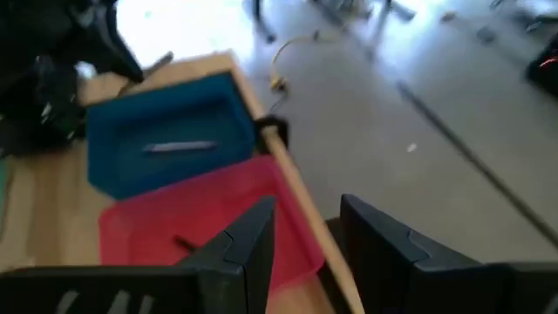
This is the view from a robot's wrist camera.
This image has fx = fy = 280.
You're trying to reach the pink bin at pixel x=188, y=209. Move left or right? left
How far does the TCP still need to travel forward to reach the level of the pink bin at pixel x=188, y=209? about 303 mm
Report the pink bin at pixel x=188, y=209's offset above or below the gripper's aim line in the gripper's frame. 185 mm down
